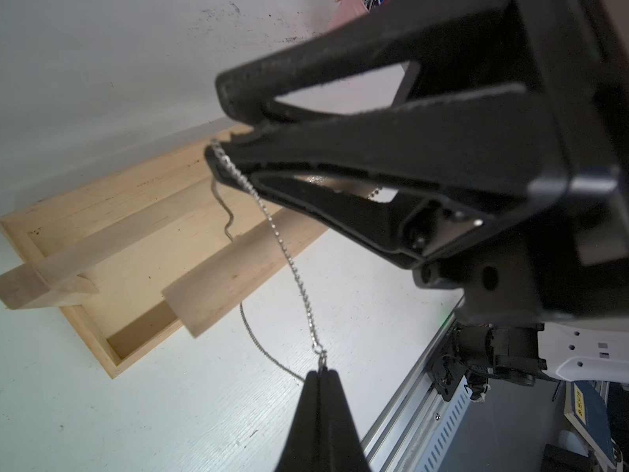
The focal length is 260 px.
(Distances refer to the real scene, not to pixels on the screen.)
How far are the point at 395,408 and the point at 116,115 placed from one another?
518 mm

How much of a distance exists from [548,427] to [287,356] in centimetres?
66.3

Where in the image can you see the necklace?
(278,240)

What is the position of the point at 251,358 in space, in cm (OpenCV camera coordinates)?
(-7.4, 13.5, 31.8)

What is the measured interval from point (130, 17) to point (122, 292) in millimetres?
316

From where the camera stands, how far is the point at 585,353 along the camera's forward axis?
0.311 m

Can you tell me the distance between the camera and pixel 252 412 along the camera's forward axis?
1.008 feet

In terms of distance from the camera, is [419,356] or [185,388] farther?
[419,356]

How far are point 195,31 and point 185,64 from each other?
56 millimetres

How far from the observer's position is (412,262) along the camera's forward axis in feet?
0.313

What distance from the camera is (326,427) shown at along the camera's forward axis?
0.069 metres

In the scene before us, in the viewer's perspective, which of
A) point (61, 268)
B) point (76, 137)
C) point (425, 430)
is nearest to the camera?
point (61, 268)

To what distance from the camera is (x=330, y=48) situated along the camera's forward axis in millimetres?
67

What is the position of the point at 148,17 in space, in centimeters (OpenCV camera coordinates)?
(-21.3, -26.4, 34.5)

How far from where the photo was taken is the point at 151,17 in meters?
0.347

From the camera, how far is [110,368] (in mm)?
229

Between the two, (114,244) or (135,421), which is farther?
(135,421)

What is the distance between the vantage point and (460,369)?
0.465 meters
